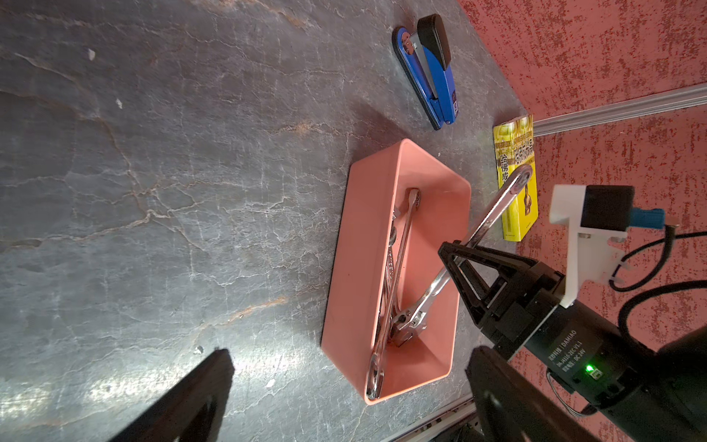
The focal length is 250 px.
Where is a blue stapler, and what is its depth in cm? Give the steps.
Position in the image: (423, 54)
Edges: (417, 31), (447, 123)
Apparent span = √((447 - 417)² + (123 - 31)²) = 97 px
Actual span ≈ 13.7 cm
Depth = focal length · actual span / apparent span = 250 · 13.7 / 97 = 35.3 cm
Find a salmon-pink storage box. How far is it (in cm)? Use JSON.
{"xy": [352, 283], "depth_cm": 25.7}
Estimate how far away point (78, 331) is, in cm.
16.1
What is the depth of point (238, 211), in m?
0.23
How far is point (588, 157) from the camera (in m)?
0.69
